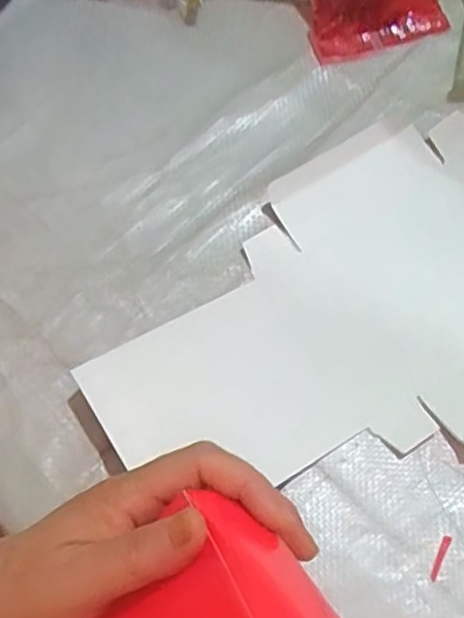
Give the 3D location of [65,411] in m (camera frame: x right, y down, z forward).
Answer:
(-0.106, 0.066, 0.416)

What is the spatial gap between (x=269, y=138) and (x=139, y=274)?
0.477 feet

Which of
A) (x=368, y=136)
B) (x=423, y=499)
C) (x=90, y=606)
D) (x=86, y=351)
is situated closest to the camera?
(x=90, y=606)

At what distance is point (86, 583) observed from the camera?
251 millimetres

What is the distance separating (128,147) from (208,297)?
0.15 metres

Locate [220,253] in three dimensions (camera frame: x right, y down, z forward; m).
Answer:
(-0.008, -0.038, 0.463)

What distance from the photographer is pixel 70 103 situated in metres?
0.53

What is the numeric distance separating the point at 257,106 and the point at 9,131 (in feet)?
0.63

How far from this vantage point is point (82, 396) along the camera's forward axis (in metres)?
0.42

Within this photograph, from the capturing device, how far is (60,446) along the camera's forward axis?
407mm

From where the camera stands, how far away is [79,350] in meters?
0.43

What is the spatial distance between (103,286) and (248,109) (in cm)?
18.1

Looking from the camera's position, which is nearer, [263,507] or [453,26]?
[263,507]

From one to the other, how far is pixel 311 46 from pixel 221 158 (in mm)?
117

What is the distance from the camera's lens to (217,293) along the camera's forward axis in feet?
1.47

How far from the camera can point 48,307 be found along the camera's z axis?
1.480ft

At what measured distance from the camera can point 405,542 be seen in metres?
0.38

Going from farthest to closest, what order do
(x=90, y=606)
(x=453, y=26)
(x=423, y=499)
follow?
1. (x=453, y=26)
2. (x=423, y=499)
3. (x=90, y=606)

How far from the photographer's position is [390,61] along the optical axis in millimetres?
525

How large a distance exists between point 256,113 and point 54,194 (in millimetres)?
164

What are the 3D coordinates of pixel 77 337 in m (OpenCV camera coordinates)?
(-0.103, 0.019, 0.441)

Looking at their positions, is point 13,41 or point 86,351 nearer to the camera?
point 86,351

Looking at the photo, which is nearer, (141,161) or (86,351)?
(86,351)
